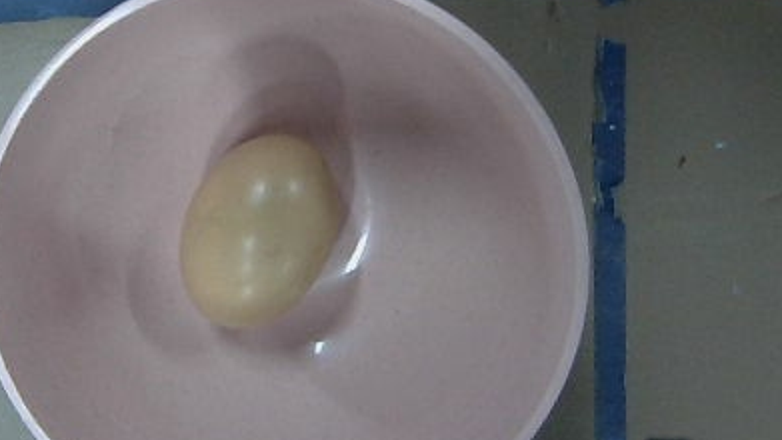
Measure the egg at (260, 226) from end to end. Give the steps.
True span ≈ 5.7 cm
Endpoints: (214, 320), (303, 141)
Apparent span = √((303 - 214)² + (320 - 141)²) = 200 px
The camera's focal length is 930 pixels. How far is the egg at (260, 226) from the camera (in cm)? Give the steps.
Distance = focal length × true span / apparent span = 930 × 5.7 / 200 = 26.5 cm
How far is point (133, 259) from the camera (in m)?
0.284
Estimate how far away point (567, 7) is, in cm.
27.8
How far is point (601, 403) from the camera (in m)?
0.299
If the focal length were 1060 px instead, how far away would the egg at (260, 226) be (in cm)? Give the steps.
Distance = focal length × true span / apparent span = 1060 × 5.7 / 200 = 30.2 cm
